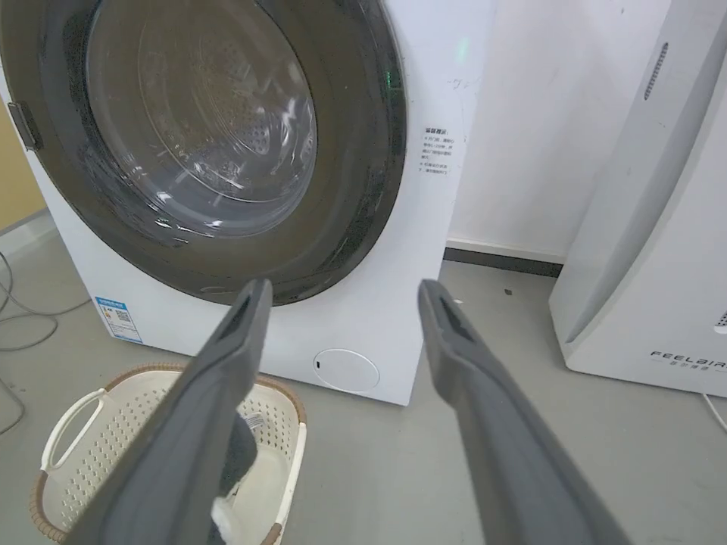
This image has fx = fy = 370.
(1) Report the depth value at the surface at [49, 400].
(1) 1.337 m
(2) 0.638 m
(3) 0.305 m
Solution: (2) 0.638 m
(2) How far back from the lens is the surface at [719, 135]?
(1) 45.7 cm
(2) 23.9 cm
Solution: (1) 45.7 cm
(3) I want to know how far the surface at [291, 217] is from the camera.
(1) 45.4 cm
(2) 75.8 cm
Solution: (1) 45.4 cm
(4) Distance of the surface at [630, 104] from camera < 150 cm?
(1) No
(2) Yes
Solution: (2) Yes
